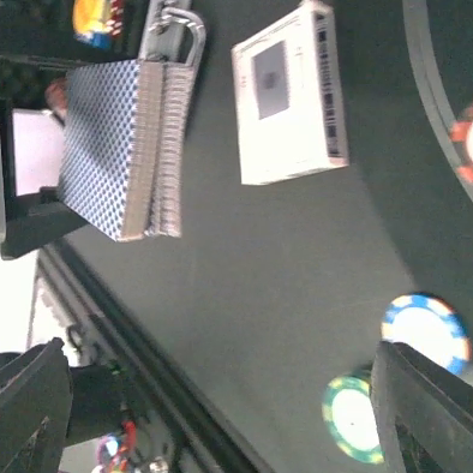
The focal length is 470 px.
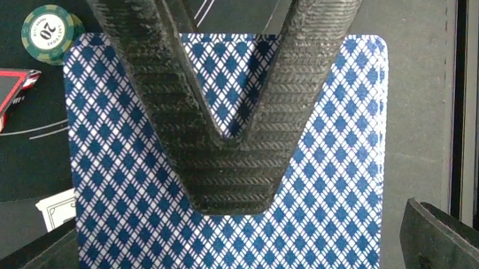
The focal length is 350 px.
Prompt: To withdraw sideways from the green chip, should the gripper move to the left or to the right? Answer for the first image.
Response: left

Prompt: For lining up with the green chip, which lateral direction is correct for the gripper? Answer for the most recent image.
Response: left

